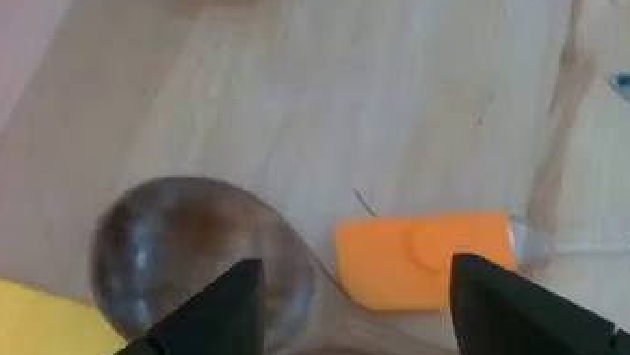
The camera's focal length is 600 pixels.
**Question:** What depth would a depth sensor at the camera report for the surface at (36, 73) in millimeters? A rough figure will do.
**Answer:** 226 millimeters

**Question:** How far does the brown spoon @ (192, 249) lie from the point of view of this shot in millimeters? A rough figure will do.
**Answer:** 183 millimeters

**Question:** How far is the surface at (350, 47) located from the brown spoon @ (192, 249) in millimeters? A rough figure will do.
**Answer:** 104 millimeters

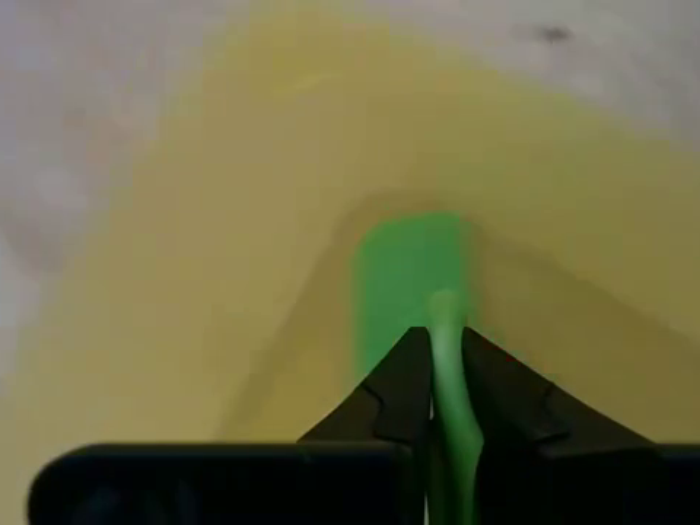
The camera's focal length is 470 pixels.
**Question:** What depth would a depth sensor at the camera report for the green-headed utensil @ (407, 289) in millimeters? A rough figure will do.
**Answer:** 133 millimeters

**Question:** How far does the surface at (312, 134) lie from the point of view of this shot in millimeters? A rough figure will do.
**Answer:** 153 millimeters

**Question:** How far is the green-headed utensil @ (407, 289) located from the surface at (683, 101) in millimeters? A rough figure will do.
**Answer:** 90 millimeters

